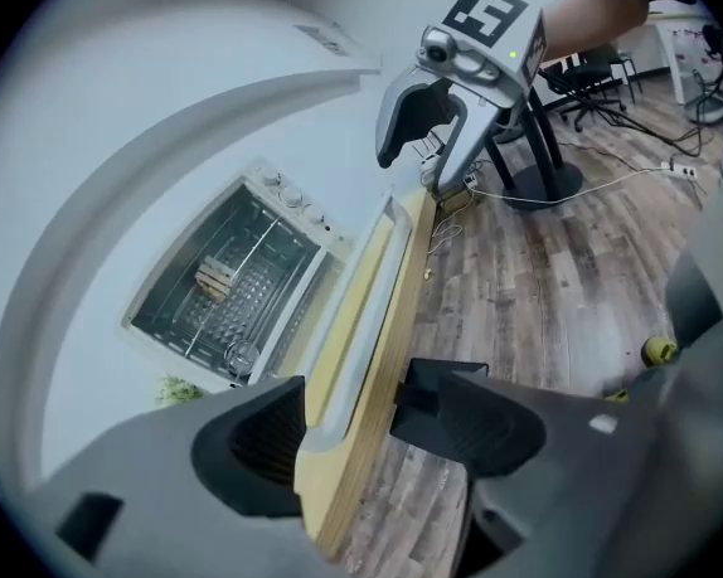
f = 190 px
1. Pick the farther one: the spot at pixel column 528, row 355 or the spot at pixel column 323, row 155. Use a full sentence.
Comparing the spot at pixel column 528, row 355 with the spot at pixel column 323, row 155, the object at greater depth is the spot at pixel column 323, row 155.
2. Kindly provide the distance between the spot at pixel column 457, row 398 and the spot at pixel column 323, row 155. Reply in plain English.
Straight-line distance, the spot at pixel column 457, row 398 to the spot at pixel column 323, row 155: 1.209 meters.
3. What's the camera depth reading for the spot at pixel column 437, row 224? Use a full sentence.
The distance between the camera and the spot at pixel column 437, row 224 comes out to 1.539 meters.
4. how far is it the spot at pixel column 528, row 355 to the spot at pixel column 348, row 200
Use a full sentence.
A string stretched from the spot at pixel column 528, row 355 to the spot at pixel column 348, row 200 would measure 1.128 meters.
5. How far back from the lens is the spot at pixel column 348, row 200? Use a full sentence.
The camera sees the spot at pixel column 348, row 200 at a depth of 0.997 meters.
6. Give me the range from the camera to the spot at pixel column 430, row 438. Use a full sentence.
The spot at pixel column 430, row 438 appears at a camera distance of 0.635 meters.
